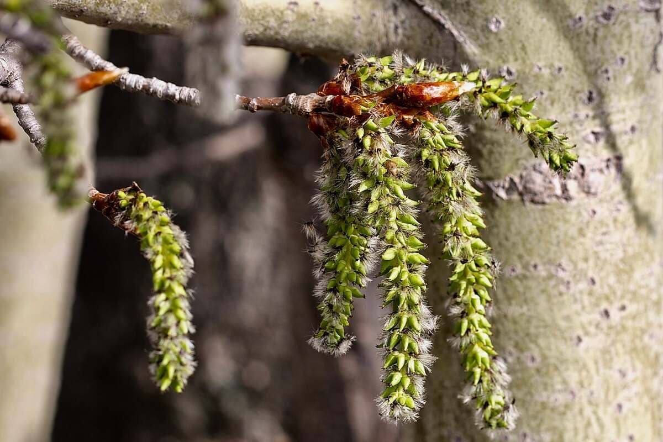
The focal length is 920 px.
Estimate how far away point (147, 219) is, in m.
0.144
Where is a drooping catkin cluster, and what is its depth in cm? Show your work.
Pixel: (378, 183)
Edges: (402, 56), (482, 427)
Apparent span = √((482 - 402)² + (427 - 56)²) = 380 px
Actual span ≈ 6.2 cm
Distance = focal length · actual span / apparent span = 920 · 6.2 / 380 = 15.0 cm
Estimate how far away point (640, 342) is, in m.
0.194
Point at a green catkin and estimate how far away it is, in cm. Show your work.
Pixel: (467, 210)
Edges: (451, 75), (494, 427)
Apparent span = √((494 - 451)² + (427 - 75)²) = 355 px
Actual span ≈ 5.8 cm
Distance = focal length · actual span / apparent span = 920 · 5.8 / 355 = 15.0 cm
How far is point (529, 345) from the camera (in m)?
0.191
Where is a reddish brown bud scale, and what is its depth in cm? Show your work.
Pixel: (426, 93)
Edges: (394, 97), (459, 90)
Apparent span = √((459 - 394)² + (97 - 90)²) = 65 px
Actual span ≈ 1.1 cm
Distance = focal length · actual span / apparent span = 920 · 1.1 / 65 = 15.6 cm
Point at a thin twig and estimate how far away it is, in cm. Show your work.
Pixel: (131, 79)
Edges: (62, 37), (198, 104)
Apparent span = √((198 - 62)² + (104 - 37)²) = 152 px
Actual span ≈ 2.6 cm
Distance = focal length · actual span / apparent span = 920 · 2.6 / 152 = 15.7 cm
